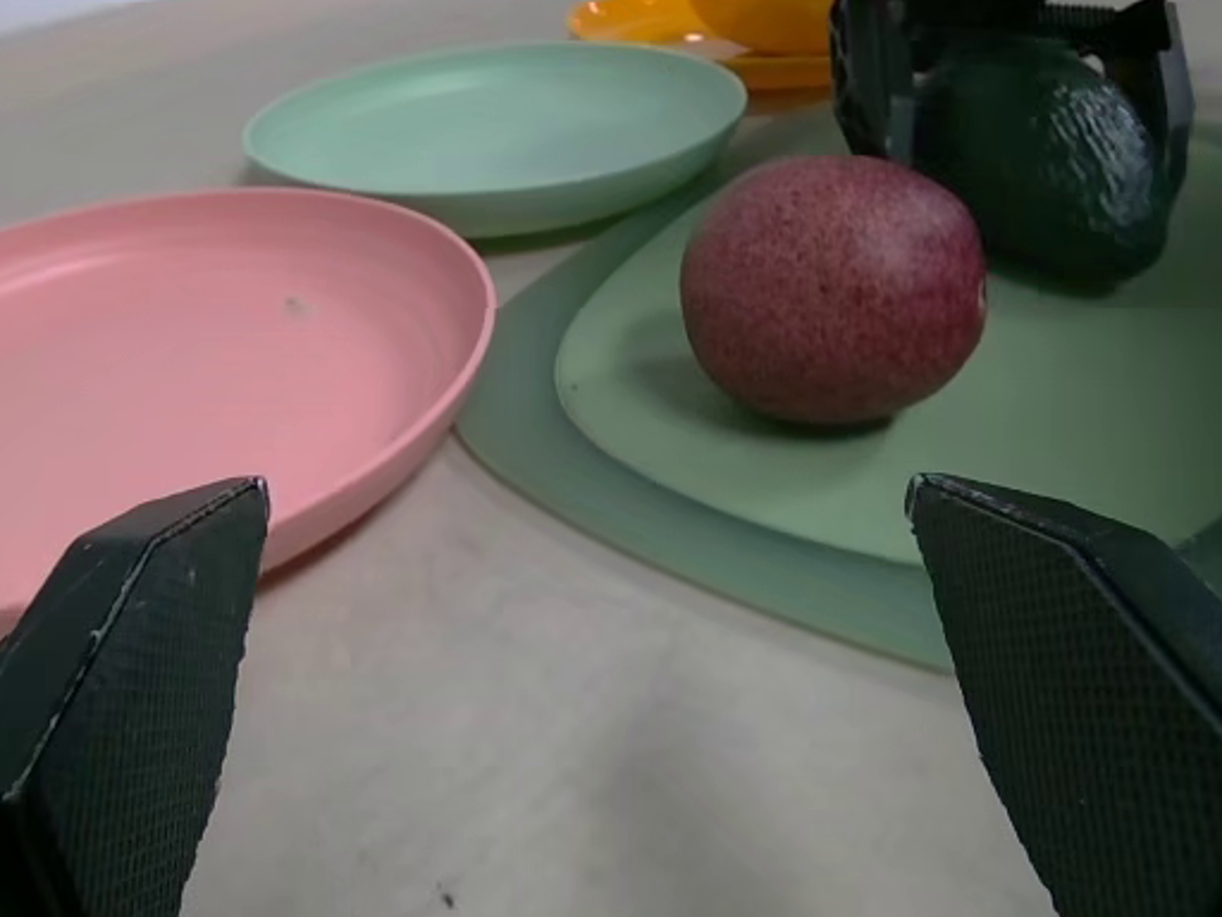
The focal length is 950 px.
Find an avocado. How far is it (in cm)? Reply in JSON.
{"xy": [1025, 130], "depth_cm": 24.3}
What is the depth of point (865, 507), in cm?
18.2
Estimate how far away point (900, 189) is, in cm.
18.4
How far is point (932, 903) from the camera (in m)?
0.123
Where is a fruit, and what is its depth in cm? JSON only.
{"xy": [834, 268], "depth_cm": 17.9}
